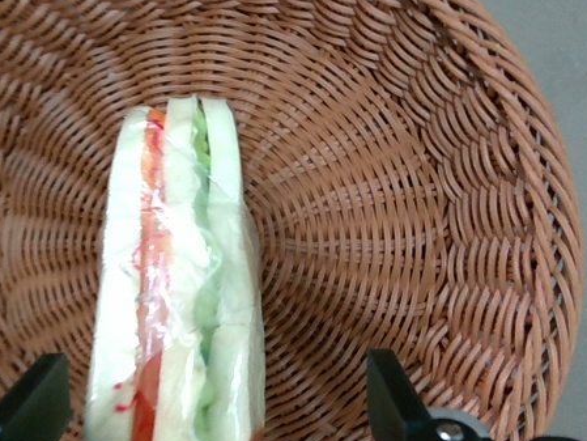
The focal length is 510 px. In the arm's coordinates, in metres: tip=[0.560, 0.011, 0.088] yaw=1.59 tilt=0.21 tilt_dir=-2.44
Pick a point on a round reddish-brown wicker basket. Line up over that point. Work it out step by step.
Round reddish-brown wicker basket: at (419, 151)
Where the gripper would land: (214, 334)
Offset right in the picture ≈ 0.079 m
Offset up in the picture ≈ 0.060 m
Picture right, in the arm's axes = (cos(yaw), sin(yaw)) = (cos(1.59), sin(1.59)) = (-0.019, 1.000)
Picture up, in the arm's axes = (-sin(yaw), cos(yaw)) = (-1.000, -0.019)
Move = offset right * picture right + offset up * picture up = 0.079 * (-0.019, 1.000) + 0.060 * (-1.000, -0.019) = (-0.062, 0.078) m
Goal = tip + move = (0.560, 0.011) + (-0.062, 0.078) = (0.498, 0.089) m
Length of the move = sqrt((-0.062)^2 + 0.078^2) = 0.100 m
Lined up to begin with (within 0.02 m)? 0.100 >= 0.02, so no
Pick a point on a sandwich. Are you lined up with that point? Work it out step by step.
Sandwich: at (177, 297)
Where the gripper would land: (214, 334)
Offset right in the picture ≈ -0.008 m
Offset up in the picture ≈ 0.016 m
Picture right, in the arm's axes = (cos(yaw), sin(yaw)) = (cos(1.59), sin(1.59)) = (-0.019, 1.000)
Picture up, in the arm's axes = (-sin(yaw), cos(yaw)) = (-1.000, -0.019)
Move = offset right * picture right + offset up * picture up = -0.008 * (-0.019, 1.000) + 0.016 * (-1.000, -0.019) = (-0.016, -0.008) m
Goal = tip + move = (0.560, 0.011) + (-0.016, -0.008) = (0.544, 0.003) m
Length of the move = sqrt((-0.016)^2 + (-0.008)^2) = 0.018 m
Lined up (within 0.02 m)? 0.018 < 0.02, so yes
